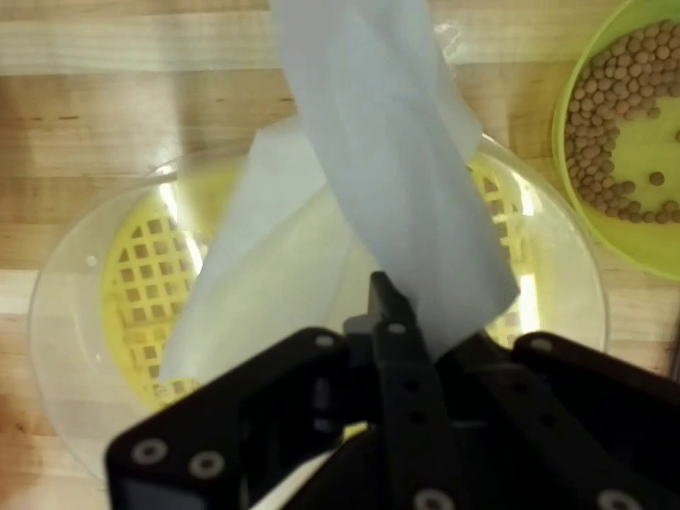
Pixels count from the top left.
The spot at x=333, y=151 appears at a camera distance of one hundred sixty-nine millimetres.
From the look of it, the spot at x=285, y=300 is one hundred ninety-one millimetres from the camera.
Ranking the spot at x=635, y=178 and the spot at x=14, y=370 by depth, the farther comes out as the spot at x=14, y=370.
The spot at x=153, y=40 appears at a camera distance of two hundred fifty-four millimetres.
When the spot at x=573, y=317 and the spot at x=456, y=105 are compared by distance to the camera, the closer is the spot at x=456, y=105.
The estimated distance from the spot at x=635, y=178 to the spot at x=285, y=300 is one hundred seventy-three millimetres.
A string stretched from the spot at x=153, y=40 to the spot at x=456, y=105 would measure one hundred sixty-four millimetres.
